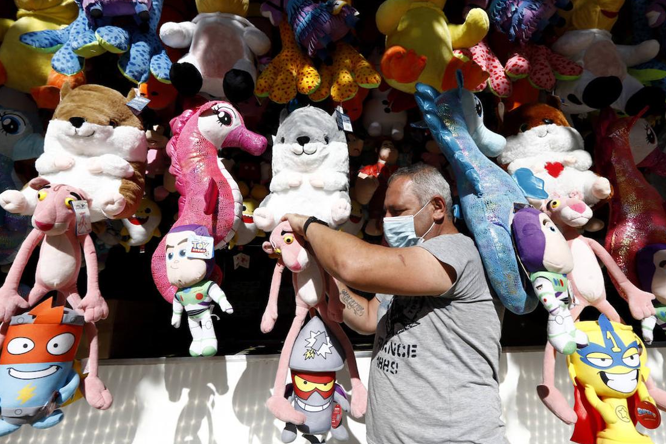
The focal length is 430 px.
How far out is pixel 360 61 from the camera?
1.70 meters

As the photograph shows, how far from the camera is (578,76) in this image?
1.80 m

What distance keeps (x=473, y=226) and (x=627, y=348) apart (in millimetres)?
694

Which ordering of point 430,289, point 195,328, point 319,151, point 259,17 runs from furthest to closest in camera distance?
point 259,17
point 319,151
point 195,328
point 430,289

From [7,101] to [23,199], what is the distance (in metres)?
0.71

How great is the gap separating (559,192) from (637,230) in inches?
15.3

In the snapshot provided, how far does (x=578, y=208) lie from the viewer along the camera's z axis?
56.4 inches

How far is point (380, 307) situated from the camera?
1414mm

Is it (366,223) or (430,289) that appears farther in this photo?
(366,223)

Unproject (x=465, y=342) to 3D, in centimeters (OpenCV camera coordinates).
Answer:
(37, 33, 118)

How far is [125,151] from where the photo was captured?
5.28 ft

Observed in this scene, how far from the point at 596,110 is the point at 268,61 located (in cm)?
158

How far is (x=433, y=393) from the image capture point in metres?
1.14

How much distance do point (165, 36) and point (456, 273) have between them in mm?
1374

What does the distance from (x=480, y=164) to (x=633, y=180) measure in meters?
0.81

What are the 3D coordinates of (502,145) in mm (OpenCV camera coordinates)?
(637, -286, 1591)

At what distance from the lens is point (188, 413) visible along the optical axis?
2107 millimetres

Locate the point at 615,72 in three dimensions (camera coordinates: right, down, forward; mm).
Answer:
(1203, -637, 1789)

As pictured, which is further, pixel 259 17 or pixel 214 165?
pixel 259 17

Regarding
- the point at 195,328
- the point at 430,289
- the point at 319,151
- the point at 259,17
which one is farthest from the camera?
the point at 259,17

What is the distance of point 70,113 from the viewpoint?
154cm

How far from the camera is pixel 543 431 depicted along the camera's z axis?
228 centimetres

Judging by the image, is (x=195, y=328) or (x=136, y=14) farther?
(x=136, y=14)
